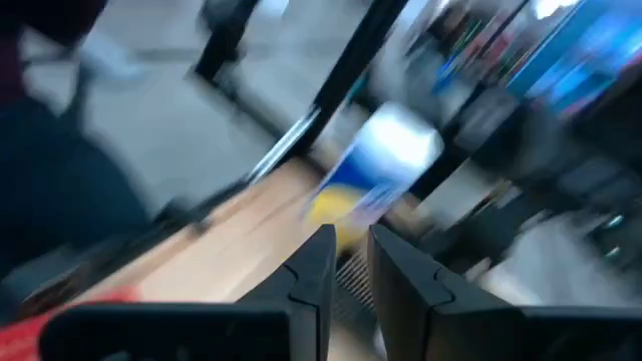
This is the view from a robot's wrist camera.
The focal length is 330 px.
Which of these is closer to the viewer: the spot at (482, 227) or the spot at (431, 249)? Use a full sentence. Looking at the spot at (482, 227) and the spot at (431, 249), the camera sits closer to the spot at (482, 227).
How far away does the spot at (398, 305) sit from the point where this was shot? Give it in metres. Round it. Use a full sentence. The spot at (398, 305) sits 0.07m from the camera.
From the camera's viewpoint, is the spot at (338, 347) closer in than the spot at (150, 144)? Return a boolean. True
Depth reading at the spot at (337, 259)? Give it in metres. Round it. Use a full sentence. From the viewpoint of this photo, the spot at (337, 259) is 0.50m away.
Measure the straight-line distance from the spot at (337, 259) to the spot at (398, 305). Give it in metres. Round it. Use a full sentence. Taking depth into account, the spot at (337, 259) and the spot at (398, 305) are 0.43m apart.
